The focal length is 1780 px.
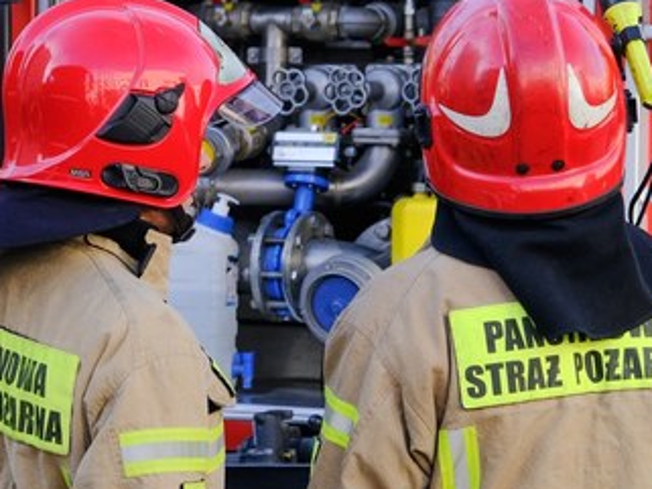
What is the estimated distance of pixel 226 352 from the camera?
14.9 ft

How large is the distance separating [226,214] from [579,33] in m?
2.39

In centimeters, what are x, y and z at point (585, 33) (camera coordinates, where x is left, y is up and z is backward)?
(-34, 28, -234)

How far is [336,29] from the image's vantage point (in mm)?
4854

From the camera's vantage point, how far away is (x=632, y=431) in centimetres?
222

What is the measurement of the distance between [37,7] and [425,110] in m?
1.92

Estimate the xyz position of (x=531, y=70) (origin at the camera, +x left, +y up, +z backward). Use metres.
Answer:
(-0.26, 0.22, -2.28)

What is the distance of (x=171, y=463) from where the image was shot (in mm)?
2131

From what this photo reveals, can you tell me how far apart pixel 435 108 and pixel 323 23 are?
2512 millimetres

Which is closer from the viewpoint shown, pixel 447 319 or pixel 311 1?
pixel 447 319

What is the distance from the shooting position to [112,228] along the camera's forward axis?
2366mm

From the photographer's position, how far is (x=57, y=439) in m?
2.16

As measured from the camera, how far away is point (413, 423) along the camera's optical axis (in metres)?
2.19

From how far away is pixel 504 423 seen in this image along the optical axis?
86.1 inches

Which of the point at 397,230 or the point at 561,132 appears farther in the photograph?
the point at 397,230

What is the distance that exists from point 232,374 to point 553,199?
2461 mm

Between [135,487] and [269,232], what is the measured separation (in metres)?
2.63

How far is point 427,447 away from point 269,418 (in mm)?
1844

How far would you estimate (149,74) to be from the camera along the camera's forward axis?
2409 mm

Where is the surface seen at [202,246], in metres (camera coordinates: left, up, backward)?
(0.32, -0.01, -4.52)
